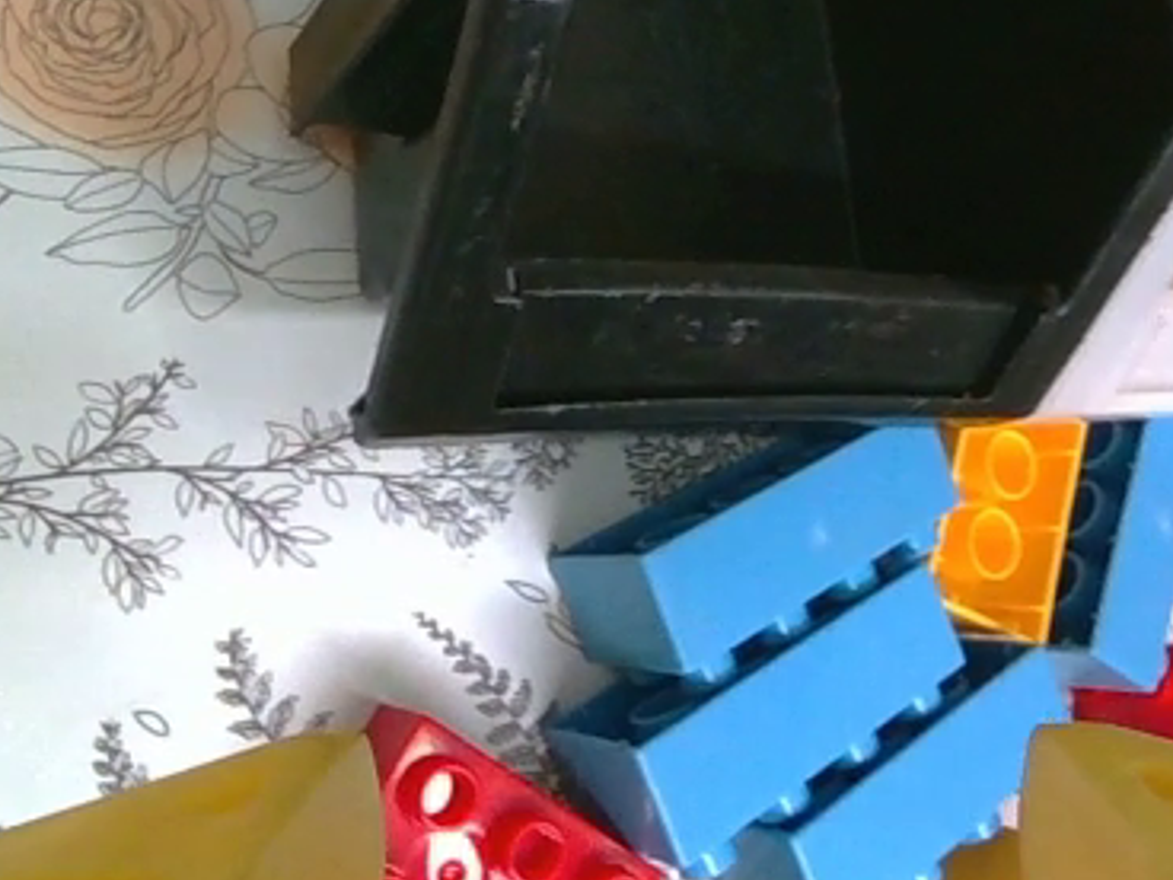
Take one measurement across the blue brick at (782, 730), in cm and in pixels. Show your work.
Actual size ≈ 6.5 cm
Opposite edges: (600, 806), (959, 658)
Size in the image = √((959 − 600)² + (806 − 658)²) = 388 px
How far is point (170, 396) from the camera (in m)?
0.18
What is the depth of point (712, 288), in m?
0.16
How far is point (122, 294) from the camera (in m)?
0.18
